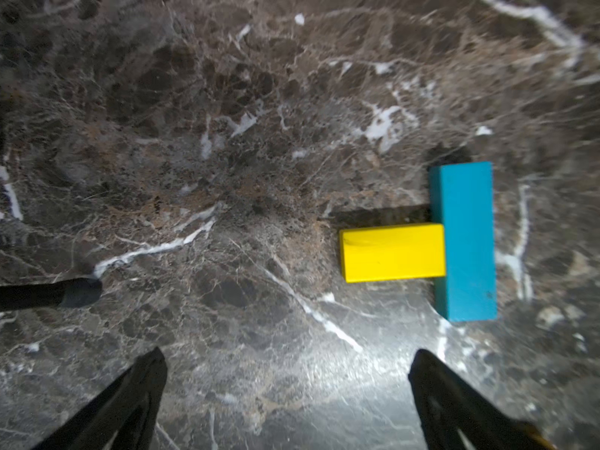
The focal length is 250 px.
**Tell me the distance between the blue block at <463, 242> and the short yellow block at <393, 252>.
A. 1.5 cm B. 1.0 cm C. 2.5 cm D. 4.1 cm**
D

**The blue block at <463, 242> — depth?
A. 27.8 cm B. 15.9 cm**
B

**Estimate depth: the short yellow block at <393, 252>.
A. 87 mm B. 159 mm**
B

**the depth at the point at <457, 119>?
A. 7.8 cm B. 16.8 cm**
B

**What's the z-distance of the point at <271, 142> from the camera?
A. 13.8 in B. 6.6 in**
B

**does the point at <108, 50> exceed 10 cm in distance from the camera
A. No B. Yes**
B

